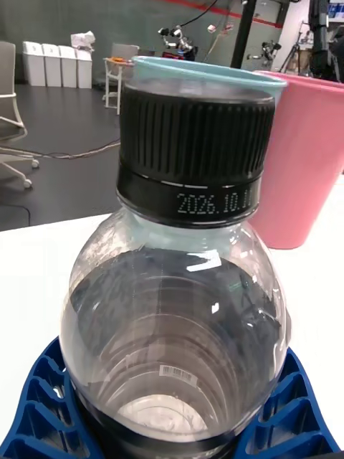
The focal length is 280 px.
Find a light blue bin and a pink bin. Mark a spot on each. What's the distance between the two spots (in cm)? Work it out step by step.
Light blue bin: pixel (142, 66), depth: about 25.3 cm
Pink bin: pixel (306, 145), depth: about 33.5 cm
Offset in the image plane: about 19.4 cm
Depth offset = 33.5 - 25.3 = 8.2 cm
Straight-line distance = sqrt(offset in the image plane^2 + depth offset^2) = sqrt(19.4^2 + 8.2^2) = 21.1 cm
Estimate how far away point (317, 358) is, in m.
0.27
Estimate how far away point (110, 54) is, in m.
5.57
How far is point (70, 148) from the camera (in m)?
2.89
